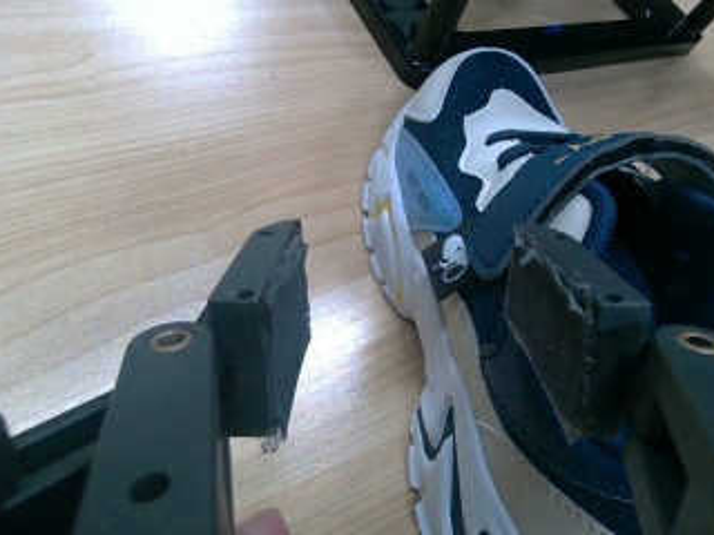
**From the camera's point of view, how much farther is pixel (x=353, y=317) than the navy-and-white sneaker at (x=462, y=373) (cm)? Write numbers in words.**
Five centimetres.

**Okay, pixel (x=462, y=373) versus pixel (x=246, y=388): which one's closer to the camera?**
Pixel (x=246, y=388).

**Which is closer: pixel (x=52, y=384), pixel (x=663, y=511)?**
Pixel (x=663, y=511).

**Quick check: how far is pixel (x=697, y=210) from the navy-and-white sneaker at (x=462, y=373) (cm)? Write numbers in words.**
Eight centimetres.

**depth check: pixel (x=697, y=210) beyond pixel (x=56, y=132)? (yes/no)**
No.

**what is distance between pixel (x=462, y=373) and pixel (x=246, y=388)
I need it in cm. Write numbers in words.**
Eight centimetres.

